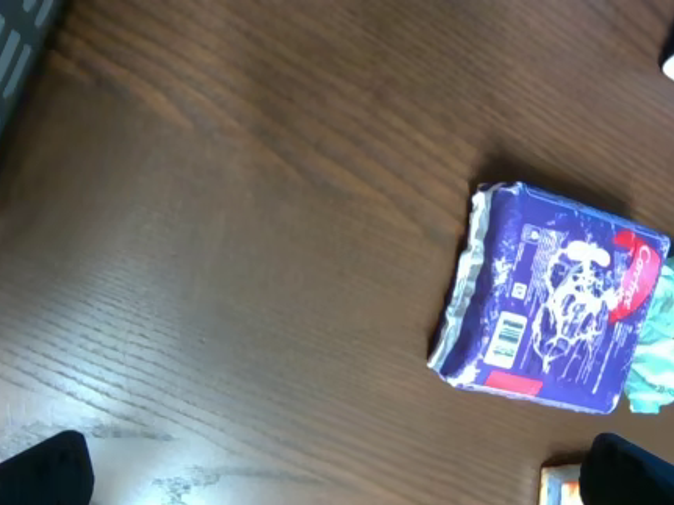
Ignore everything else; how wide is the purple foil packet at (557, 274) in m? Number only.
0.121
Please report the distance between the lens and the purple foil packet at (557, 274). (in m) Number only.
0.302
